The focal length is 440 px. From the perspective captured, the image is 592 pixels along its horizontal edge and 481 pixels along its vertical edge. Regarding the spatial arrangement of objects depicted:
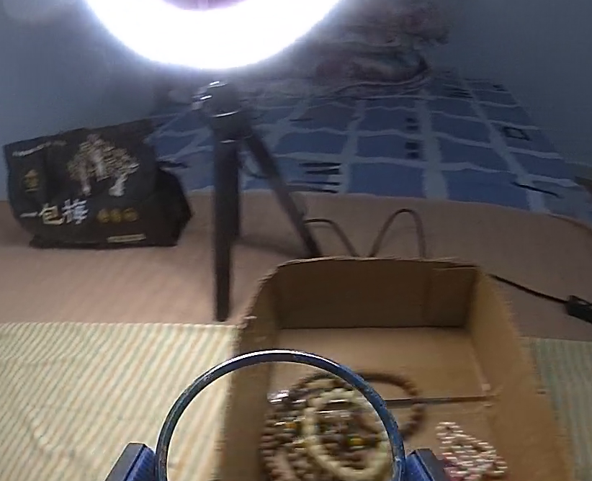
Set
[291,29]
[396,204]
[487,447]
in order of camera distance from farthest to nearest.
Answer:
[396,204]
[291,29]
[487,447]

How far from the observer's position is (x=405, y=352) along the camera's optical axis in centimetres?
32.3

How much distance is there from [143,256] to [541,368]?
0.419 metres

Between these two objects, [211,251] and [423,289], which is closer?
[423,289]

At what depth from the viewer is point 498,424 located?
254 millimetres

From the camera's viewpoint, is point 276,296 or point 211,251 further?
point 211,251

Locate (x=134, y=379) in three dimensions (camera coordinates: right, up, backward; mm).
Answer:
(-129, -107, -322)

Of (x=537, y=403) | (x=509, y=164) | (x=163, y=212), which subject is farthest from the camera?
(x=509, y=164)

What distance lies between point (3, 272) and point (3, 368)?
0.203 metres

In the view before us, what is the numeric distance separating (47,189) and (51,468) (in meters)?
0.359

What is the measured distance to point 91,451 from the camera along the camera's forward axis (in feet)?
0.867

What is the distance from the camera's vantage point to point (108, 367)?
33.5 centimetres

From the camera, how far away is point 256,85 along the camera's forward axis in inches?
44.03

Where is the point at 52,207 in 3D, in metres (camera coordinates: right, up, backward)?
(-0.300, 0.054, -0.497)

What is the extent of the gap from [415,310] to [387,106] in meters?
0.777

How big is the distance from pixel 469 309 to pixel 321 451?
0.168m

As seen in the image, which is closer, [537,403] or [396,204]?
[537,403]

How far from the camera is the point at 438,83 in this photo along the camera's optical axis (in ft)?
4.210

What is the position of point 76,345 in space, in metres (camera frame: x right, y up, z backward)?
(-0.200, -0.089, -0.361)

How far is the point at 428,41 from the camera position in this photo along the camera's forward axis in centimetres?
98.0

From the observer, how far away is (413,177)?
650 millimetres

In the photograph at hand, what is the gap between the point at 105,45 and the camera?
96.1 cm

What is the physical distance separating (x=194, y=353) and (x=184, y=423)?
0.070 m
